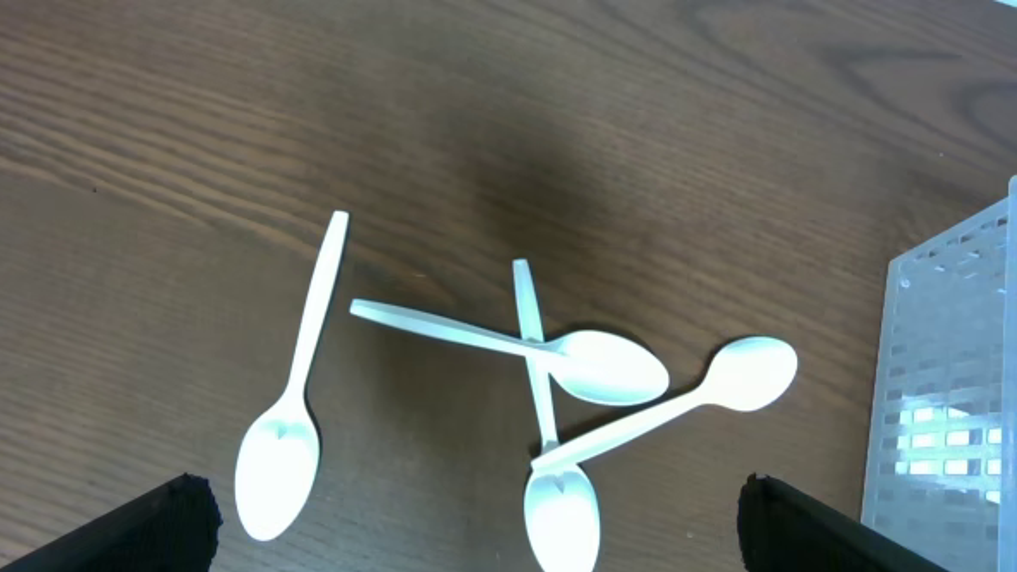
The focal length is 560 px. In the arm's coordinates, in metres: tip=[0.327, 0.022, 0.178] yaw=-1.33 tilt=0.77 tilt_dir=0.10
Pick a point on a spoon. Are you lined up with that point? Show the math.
Spoon: at (279, 452)
Going straight down, the gripper lands at: (417, 492)
Error right in the image ≈ -0.067 m
Error up in the image ≈ 0.017 m
Image right, in the arm's axes = (cos(yaw), sin(yaw)) = (cos(-1.33), sin(-1.33)) = (0.238, -0.971)
Image up, in the arm's axes = (-sin(yaw), cos(yaw)) = (0.971, 0.238)
Move = error right × image right + error up × image up = -0.067 × (0.238, -0.971) + 0.017 × (0.971, 0.238) = (0.001, 0.069) m
New position = tip + move = (0.327, 0.022) + (0.001, 0.069) = (0.328, 0.091) m
Length of the move = √(0.001² + 0.069²) = 0.069 m
Lined up (within 0.02 m)? 0.069 ≥ 0.02, so no
